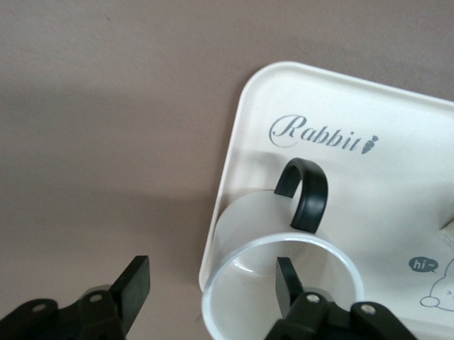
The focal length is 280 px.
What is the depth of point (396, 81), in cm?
21.1
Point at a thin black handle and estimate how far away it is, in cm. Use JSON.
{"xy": [299, 170], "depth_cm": 17.4}
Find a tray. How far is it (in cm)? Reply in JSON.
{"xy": [380, 139], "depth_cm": 21.9}
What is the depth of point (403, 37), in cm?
20.2
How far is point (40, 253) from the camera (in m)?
0.25
